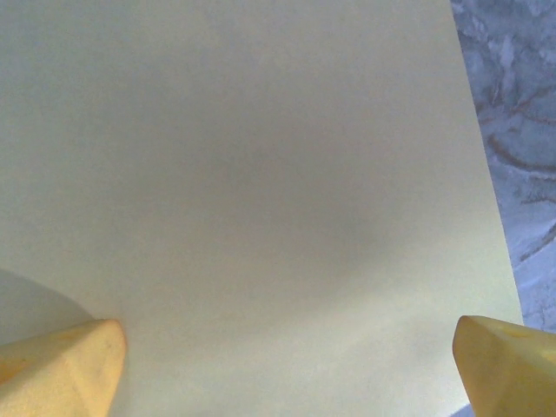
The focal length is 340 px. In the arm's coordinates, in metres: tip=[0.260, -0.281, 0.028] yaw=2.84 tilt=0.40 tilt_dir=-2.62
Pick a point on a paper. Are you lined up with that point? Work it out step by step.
Paper: at (249, 180)
Going straight down, the gripper lands at: (274, 314)
Error right in the picture ≈ -0.008 m
Error up in the picture ≈ 0.042 m
Picture right, in the arm's axes = (cos(yaw), sin(yaw)) = (cos(2.84), sin(2.84)) = (-0.955, 0.297)
Picture up, in the arm's axes = (-sin(yaw), cos(yaw)) = (-0.297, -0.955)
Move = error right × picture right + error up × picture up = -0.008 × (-0.955, 0.297) + 0.042 × (-0.297, -0.955) = (-0.005, -0.042) m
New position = tip + move = (0.260, -0.281) + (-0.005, -0.042) = (0.255, -0.323) m
Length of the move = √((-0.005)² + (-0.042)²) = 0.042 m
Lined up (within 0.02 m)? 0.042 ≥ 0.02, so no
